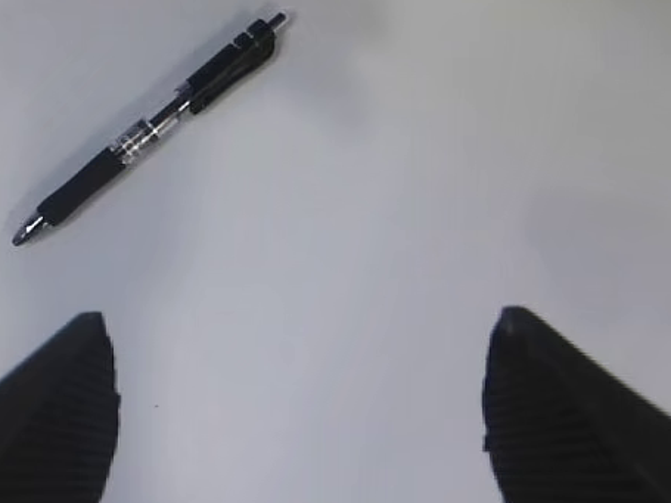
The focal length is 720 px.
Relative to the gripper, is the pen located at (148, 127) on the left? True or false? true
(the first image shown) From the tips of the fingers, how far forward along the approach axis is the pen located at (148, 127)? 18.7 centimeters
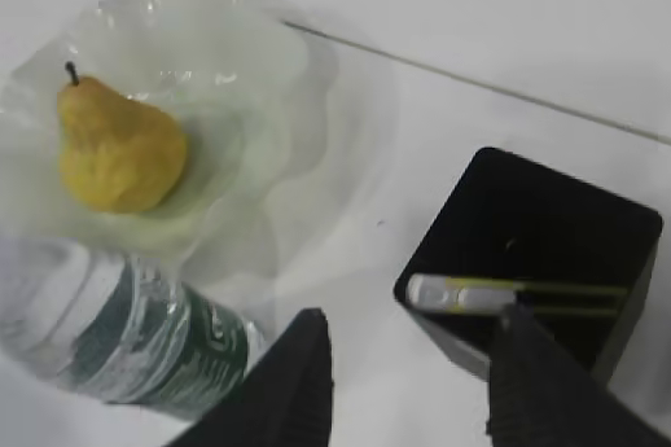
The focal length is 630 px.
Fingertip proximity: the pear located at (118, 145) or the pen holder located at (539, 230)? the pen holder
